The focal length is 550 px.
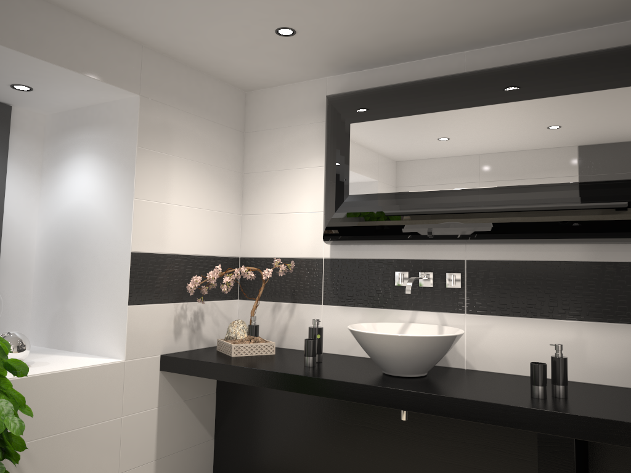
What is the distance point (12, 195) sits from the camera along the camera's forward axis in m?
3.18

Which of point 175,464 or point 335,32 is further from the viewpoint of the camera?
point 175,464

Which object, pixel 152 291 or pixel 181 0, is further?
pixel 152 291

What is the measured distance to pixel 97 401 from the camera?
8.71ft

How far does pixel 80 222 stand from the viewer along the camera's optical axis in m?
3.10

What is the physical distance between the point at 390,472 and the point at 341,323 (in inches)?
32.6

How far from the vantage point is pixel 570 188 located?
7.81ft

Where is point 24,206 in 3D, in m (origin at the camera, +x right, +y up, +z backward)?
(-1.73, 0.07, -3.24)

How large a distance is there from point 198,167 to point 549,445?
2.34 m

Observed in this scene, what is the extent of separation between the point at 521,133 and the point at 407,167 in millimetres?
564

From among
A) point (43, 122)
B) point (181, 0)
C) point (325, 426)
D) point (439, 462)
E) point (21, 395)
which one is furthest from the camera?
point (43, 122)

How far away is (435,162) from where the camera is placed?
8.87 ft

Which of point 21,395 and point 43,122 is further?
point 43,122

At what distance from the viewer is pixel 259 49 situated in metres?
2.99

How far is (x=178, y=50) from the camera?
3.04 m

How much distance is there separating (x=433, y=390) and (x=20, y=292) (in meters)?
2.43

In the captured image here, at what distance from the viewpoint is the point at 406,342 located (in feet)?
7.86

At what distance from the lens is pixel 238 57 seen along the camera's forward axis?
3.11m

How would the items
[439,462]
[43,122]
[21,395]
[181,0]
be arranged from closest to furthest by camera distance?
[21,395] < [181,0] < [439,462] < [43,122]

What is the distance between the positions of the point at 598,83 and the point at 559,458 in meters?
1.54

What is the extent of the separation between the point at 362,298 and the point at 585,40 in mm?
1743

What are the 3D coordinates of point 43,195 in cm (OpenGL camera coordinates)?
(-165, 14, -331)

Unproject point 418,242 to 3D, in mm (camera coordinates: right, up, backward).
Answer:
(544, -126, -2898)
